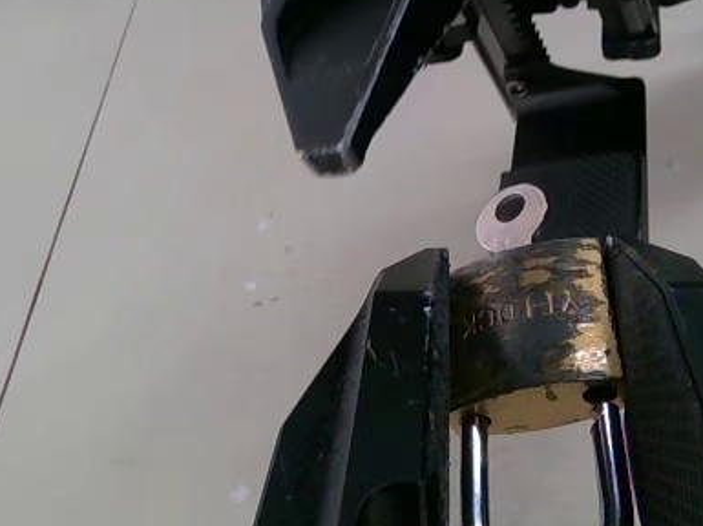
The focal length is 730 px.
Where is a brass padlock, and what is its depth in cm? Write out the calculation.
Pixel: (535, 349)
Opposite edges: (513, 251), (543, 427)
Span in the image = √((543 - 513)² + (427 - 251)²) = 179 px
True span ≈ 2.3 cm
Depth = focal length · true span / span in the image = 730 · 2.3 / 179 = 9.4 cm
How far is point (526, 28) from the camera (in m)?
0.151
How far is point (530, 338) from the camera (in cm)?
8.8
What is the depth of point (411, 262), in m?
0.092
